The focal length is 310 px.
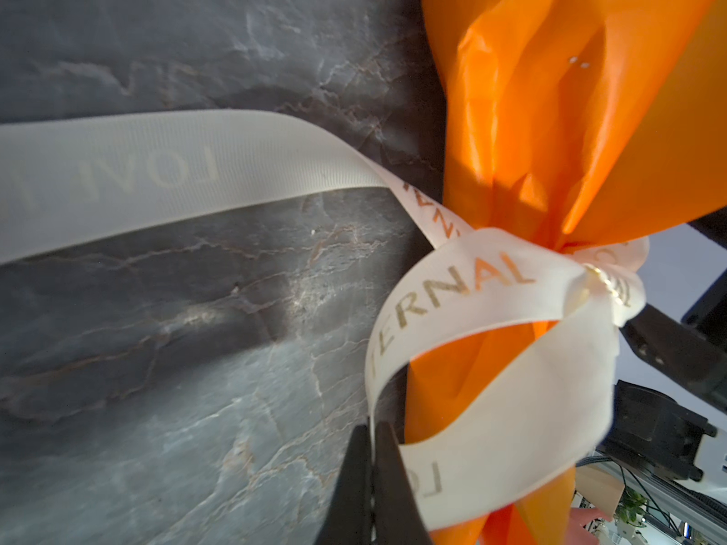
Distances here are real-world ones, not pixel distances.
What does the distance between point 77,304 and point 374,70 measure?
4.56 inches

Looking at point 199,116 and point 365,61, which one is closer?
point 199,116

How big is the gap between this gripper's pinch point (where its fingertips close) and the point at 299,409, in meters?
0.054

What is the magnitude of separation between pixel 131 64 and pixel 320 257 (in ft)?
0.247

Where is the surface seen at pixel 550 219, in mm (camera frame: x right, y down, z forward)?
(74, -20, 120)

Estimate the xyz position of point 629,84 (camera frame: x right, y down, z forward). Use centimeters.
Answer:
(7.8, -5.2, 8.9)

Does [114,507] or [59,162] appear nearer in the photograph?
[59,162]

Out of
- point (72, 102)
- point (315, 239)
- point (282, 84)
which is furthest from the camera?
point (315, 239)

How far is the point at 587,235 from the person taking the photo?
0.400ft

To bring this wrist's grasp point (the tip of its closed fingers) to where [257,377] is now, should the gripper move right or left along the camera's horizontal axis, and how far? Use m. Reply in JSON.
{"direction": "left", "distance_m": 0.041}

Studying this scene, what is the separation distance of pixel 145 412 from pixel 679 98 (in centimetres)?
18.1

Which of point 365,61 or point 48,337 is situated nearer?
point 48,337

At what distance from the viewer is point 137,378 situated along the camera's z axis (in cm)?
9.3

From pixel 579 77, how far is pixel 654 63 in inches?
0.71

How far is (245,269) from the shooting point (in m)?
0.105

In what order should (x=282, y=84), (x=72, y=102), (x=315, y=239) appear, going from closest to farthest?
(x=72, y=102) → (x=282, y=84) → (x=315, y=239)

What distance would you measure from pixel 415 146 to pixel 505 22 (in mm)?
55

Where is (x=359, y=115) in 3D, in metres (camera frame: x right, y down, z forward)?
(-0.001, -0.056, 0.116)

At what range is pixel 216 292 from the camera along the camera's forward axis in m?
0.100

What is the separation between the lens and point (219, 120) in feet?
0.286

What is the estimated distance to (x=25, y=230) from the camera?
0.069 metres

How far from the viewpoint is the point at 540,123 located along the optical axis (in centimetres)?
10.7

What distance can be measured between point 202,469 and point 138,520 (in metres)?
0.021

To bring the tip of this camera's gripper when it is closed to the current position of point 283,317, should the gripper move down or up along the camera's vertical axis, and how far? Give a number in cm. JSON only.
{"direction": "up", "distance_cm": 3.3}

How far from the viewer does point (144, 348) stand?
91 mm

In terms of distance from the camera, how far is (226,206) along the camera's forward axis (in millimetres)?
95

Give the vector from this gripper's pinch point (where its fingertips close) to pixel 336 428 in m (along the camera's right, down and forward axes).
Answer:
(-0.014, 0.026, 0.065)
